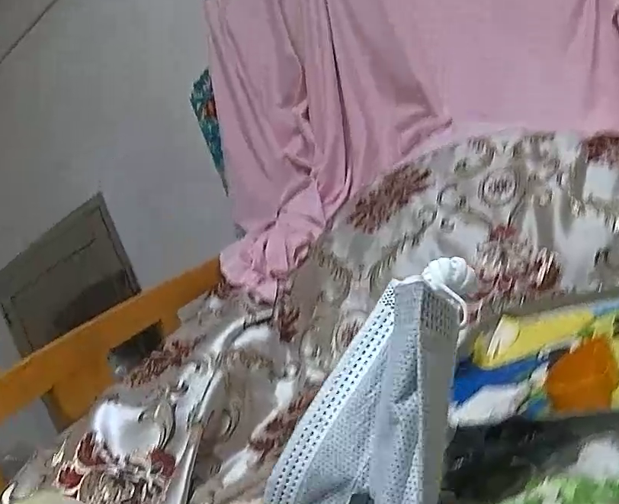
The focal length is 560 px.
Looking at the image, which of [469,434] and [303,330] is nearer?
[469,434]

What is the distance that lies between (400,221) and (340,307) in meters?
0.16

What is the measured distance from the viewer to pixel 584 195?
0.66m

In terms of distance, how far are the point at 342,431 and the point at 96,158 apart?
1822mm

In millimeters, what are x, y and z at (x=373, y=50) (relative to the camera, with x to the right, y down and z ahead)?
(128, -461, 1224)

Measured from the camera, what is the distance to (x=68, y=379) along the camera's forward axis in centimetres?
78.4

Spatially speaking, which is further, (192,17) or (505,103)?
(192,17)

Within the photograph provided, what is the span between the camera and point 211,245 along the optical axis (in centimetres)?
164.6

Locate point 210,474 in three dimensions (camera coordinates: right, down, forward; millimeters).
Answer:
(-104, 217, 532)

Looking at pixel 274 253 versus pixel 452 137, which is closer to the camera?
pixel 452 137

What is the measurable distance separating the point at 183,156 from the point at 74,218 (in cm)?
56.9

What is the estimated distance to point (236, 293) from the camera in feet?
3.25

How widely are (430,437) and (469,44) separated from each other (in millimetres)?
1130

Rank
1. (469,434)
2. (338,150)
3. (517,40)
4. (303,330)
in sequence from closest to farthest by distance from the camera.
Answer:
(469,434) → (303,330) → (517,40) → (338,150)

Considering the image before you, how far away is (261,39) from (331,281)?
0.81 m

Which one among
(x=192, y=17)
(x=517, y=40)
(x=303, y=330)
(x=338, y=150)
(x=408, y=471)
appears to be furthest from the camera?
(x=192, y=17)

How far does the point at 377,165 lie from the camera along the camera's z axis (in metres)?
1.27

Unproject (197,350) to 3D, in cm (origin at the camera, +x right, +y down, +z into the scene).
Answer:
(-13.9, 11.7, 68.4)

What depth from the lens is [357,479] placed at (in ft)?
0.47

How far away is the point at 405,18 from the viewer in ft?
3.78

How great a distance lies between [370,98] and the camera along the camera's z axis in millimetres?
1262

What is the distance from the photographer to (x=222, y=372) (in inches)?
24.62

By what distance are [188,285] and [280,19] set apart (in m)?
0.71
